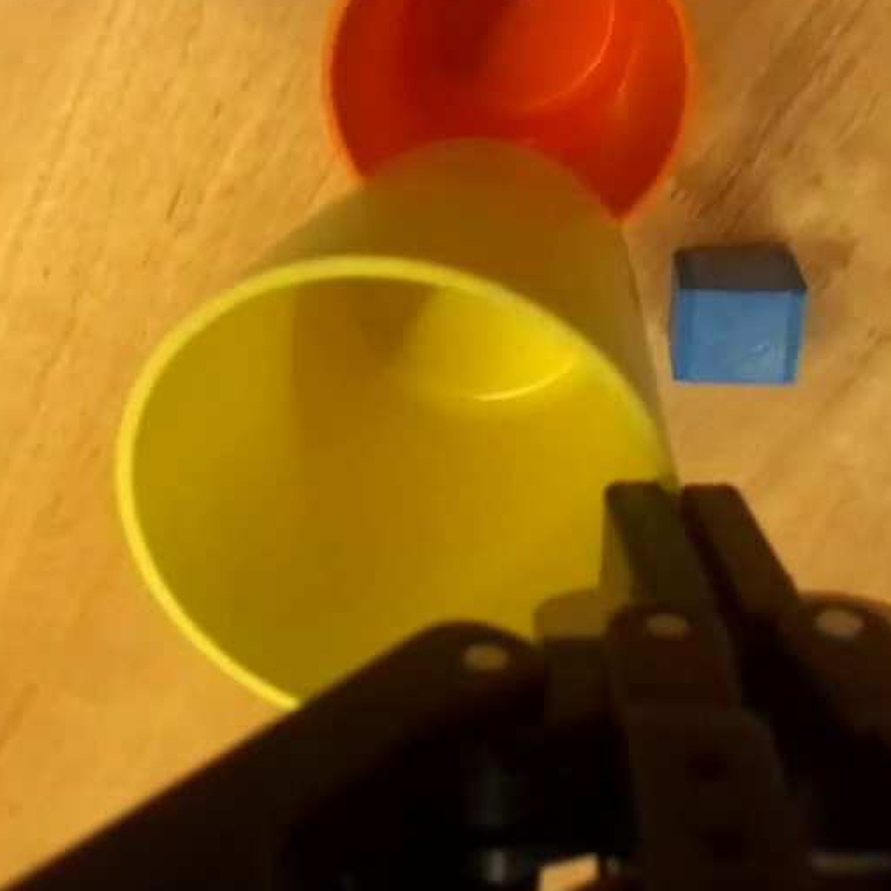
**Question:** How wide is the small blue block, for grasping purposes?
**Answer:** 3.5 centimeters

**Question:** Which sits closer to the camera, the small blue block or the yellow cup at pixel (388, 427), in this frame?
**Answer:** the yellow cup

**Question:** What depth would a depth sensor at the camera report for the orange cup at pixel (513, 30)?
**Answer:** 33.8 centimeters

